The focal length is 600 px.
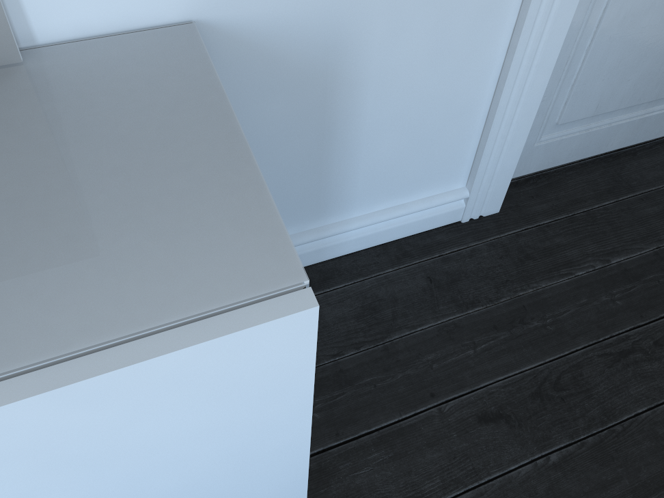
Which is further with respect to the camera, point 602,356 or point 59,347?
point 59,347

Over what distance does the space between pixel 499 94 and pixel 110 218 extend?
30.0 ft

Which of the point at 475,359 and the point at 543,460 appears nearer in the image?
the point at 543,460

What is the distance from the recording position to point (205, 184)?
10.2 metres

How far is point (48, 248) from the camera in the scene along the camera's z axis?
9.09m

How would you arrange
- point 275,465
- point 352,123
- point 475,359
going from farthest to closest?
point 475,359 > point 352,123 > point 275,465

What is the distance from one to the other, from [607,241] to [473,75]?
2.22ft

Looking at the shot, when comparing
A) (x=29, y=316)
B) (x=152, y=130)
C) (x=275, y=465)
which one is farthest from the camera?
(x=152, y=130)

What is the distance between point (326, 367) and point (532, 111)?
76cm

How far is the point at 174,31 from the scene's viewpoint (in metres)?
9.69

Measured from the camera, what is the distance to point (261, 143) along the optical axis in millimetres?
1184

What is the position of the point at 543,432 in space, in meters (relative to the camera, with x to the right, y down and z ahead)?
(0.44, 0.38, 1.31)

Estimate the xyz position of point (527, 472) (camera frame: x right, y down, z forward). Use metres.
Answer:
(0.39, 0.44, 1.26)

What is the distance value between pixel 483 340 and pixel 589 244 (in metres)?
0.45

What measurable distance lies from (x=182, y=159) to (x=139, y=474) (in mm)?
9778

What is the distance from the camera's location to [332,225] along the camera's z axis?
147cm

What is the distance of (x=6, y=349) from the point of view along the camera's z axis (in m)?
8.61

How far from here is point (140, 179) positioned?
386 inches

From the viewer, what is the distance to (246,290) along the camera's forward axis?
1031cm

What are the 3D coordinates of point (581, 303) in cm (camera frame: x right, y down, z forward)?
(62, 13, 151)

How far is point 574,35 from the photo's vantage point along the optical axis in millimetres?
1366

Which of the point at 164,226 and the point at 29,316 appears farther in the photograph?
the point at 164,226

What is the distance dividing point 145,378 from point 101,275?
9.51m
